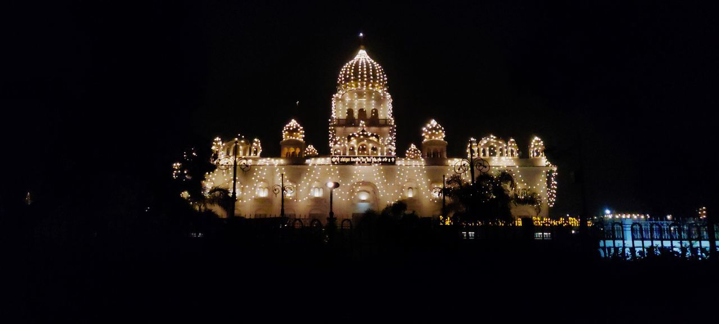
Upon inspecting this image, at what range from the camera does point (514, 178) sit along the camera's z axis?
3288cm

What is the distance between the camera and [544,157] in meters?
33.8

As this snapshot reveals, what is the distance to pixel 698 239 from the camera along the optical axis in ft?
30.3

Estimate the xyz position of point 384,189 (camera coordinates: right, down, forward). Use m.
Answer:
(1.98, 2.16, 33.25)

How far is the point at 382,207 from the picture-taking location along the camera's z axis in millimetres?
32938

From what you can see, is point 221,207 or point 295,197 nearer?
point 221,207

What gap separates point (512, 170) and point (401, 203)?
13084 mm

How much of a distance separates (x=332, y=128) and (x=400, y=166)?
9754 millimetres

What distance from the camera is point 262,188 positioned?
3322 centimetres

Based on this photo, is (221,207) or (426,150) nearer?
(221,207)

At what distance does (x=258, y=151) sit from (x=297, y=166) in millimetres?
3799

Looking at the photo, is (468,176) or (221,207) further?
(468,176)

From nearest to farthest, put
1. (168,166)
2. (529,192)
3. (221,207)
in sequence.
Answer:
1. (168,166)
2. (221,207)
3. (529,192)

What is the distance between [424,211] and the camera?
33312 millimetres

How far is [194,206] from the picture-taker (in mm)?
23859

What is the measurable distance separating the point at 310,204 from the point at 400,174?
24.8ft

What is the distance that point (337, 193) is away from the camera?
109 feet

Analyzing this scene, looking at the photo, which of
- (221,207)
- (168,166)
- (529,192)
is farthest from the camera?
(529,192)

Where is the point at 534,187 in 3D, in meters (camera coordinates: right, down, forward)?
(13.89, 2.03, 33.31)

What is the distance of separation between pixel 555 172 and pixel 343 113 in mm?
19554

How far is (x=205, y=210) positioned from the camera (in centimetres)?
2206

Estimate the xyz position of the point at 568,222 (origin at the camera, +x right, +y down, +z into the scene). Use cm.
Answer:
(970, 280, 1945)

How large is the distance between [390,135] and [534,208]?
14.9 m
